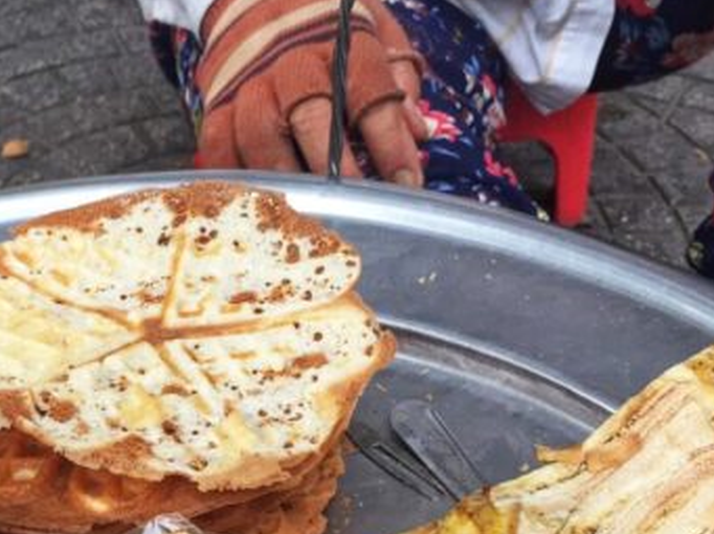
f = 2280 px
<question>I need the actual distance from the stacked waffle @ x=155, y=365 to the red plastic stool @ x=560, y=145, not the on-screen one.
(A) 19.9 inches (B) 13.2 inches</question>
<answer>A</answer>
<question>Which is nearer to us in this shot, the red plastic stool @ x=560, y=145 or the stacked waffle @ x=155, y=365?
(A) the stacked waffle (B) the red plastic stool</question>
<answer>A</answer>
